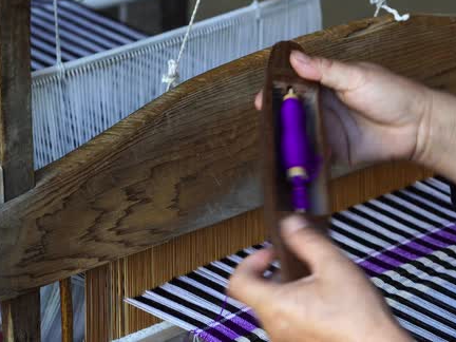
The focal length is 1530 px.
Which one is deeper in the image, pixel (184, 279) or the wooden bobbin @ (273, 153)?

Pixel (184, 279), I'd say.

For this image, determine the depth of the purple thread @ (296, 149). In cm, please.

About 159.4 cm from the camera.

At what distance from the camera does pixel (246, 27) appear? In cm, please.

Roughly 235.3 cm.

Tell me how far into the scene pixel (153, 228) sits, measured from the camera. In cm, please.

The camera is 199.4 cm from pixel (153, 228).

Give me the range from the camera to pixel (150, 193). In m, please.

Depth: 1.973 m.

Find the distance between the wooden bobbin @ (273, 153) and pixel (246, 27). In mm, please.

Around 817 mm.

